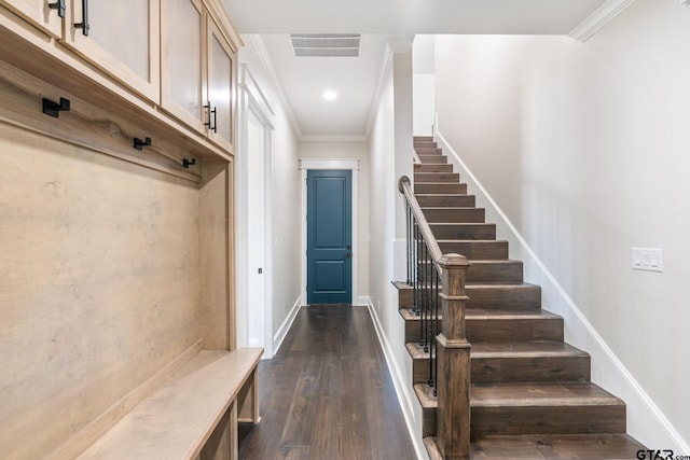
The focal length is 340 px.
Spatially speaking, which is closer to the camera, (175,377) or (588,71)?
(175,377)

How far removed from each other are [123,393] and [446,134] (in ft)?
15.4

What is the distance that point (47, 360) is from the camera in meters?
0.96

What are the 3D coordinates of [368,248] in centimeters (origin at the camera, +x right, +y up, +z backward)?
(39, -31, -569)

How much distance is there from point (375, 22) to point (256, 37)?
45.0 inches

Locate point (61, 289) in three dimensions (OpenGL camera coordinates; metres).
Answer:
(-0.85, -0.18, -1.02)

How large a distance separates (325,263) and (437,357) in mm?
4017

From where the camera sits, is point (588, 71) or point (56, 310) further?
point (588, 71)

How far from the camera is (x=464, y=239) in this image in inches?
137

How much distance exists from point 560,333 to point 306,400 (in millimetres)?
1938

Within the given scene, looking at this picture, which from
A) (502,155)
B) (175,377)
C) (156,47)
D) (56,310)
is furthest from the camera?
(502,155)

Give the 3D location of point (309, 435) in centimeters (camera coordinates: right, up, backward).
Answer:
(-22, -131, -217)

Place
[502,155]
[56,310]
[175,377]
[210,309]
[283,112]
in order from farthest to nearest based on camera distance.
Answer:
[283,112]
[502,155]
[210,309]
[175,377]
[56,310]

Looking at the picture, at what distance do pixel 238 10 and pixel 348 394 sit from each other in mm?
2721

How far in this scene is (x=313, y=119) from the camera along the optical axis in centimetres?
489

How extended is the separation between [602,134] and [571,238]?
0.72 meters

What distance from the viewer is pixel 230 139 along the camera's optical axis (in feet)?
6.60

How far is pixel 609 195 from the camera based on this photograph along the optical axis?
206 centimetres

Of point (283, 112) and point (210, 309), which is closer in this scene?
point (210, 309)

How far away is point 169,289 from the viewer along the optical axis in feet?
5.41

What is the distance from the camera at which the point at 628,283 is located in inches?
75.9

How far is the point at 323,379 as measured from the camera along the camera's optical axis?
296 centimetres

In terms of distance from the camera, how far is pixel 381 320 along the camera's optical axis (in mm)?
3955
